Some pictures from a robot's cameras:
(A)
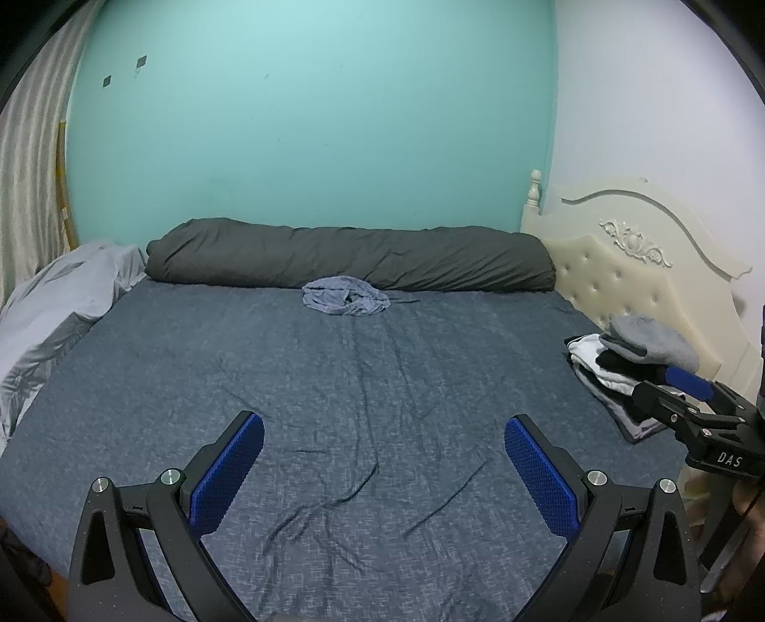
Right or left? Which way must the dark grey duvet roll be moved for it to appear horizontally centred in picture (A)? right
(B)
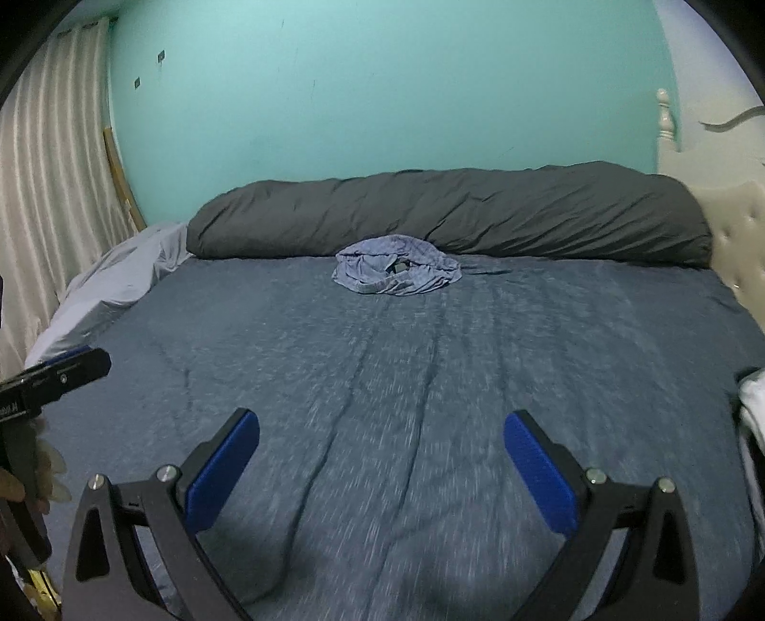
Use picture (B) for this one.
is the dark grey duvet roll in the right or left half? right
